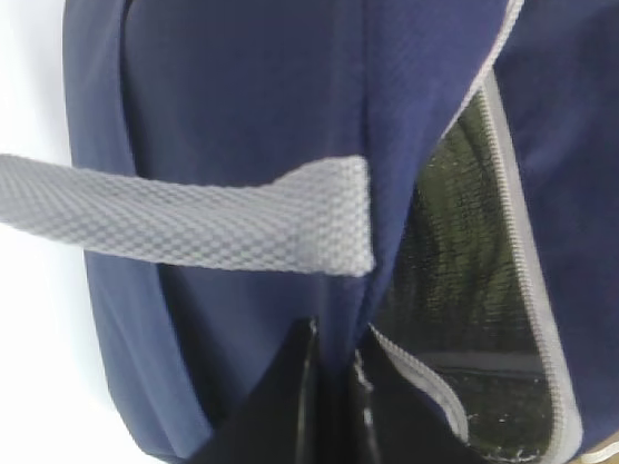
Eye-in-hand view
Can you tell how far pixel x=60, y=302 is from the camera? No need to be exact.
26 centimetres
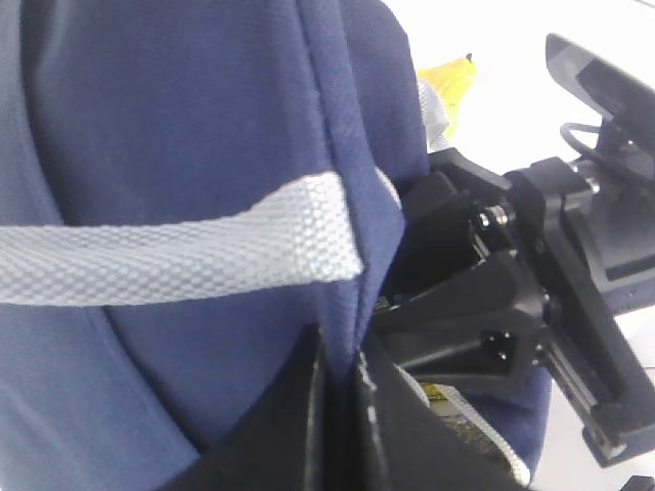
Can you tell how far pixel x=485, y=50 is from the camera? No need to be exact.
61 centimetres
